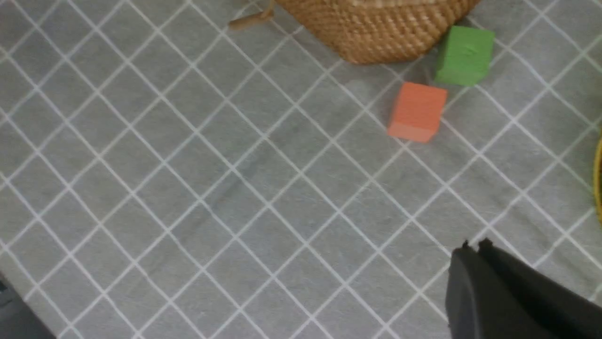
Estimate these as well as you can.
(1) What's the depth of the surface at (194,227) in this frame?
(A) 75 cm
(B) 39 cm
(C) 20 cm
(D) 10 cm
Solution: (B) 39 cm
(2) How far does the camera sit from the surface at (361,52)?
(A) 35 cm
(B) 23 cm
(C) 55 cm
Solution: (A) 35 cm
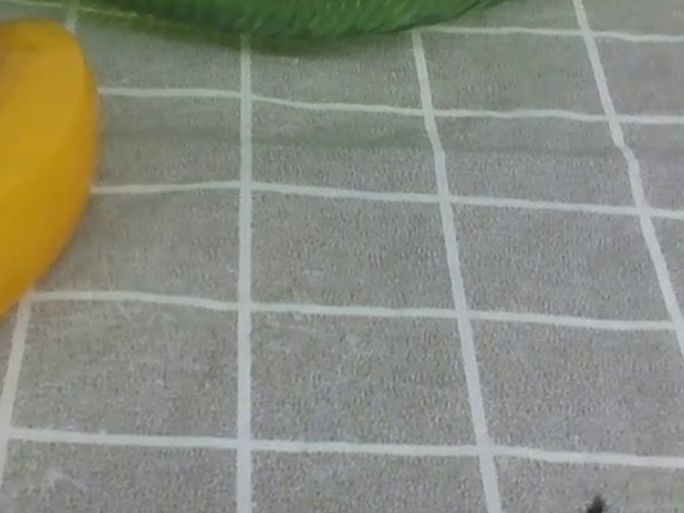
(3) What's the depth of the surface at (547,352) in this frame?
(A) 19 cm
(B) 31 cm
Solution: (B) 31 cm
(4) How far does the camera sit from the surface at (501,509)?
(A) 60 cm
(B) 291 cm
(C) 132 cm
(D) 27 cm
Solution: (D) 27 cm
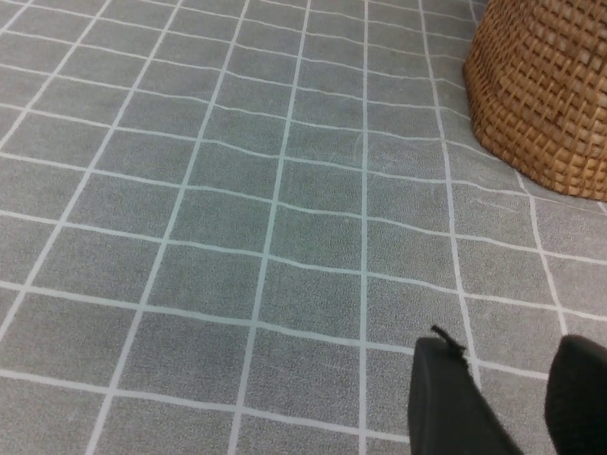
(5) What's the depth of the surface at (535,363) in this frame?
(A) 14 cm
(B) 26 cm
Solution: (B) 26 cm
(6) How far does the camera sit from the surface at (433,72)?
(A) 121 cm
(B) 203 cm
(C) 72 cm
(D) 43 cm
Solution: (D) 43 cm
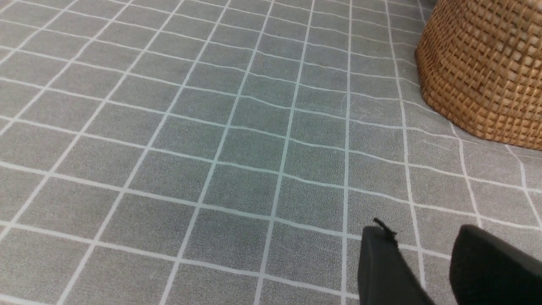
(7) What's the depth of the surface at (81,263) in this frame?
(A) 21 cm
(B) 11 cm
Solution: (A) 21 cm
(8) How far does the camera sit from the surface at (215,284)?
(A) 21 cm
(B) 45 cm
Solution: (A) 21 cm
